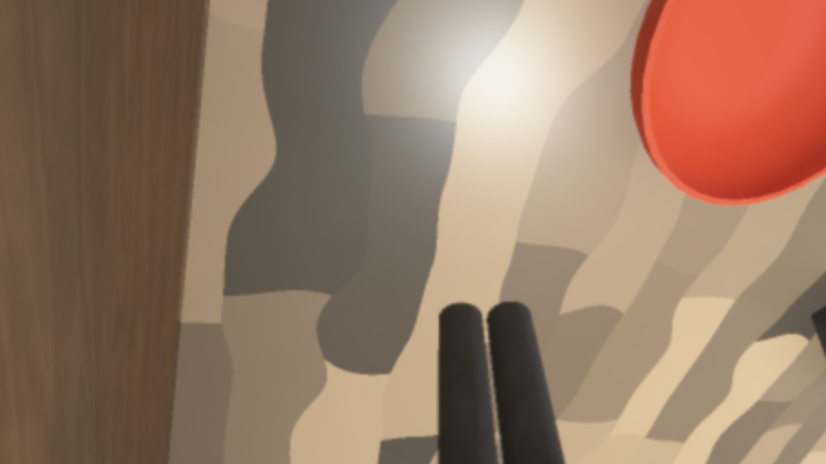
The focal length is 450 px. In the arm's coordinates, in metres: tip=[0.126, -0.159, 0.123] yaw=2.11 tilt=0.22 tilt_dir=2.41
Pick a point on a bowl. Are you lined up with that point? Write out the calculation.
Bowl: pixel (795, 21)
Going straight down, the gripper lands at: (428, 182)
Error right in the image ≈ 0.174 m
Error up in the image ≈ 0.063 m
Image right, in the arm's axes = (cos(yaw), sin(yaw)) = (cos(2.11), sin(2.11)) = (-0.513, 0.858)
Image up, in the arm's axes = (-sin(yaw), cos(yaw)) = (-0.858, -0.513)
Move = error right × image right + error up × image up = 0.174 × (-0.513, 0.858) + 0.063 × (-0.858, -0.513) = (-0.143, 0.117) m
New position = tip + move = (0.126, -0.159) + (-0.143, 0.117) = (-0.017, -0.042) m
Distance to move = √((-0.143)² + 0.117²) = 0.185 m
Lined up (within 0.02 m)? 0.185 ≥ 0.02, so no
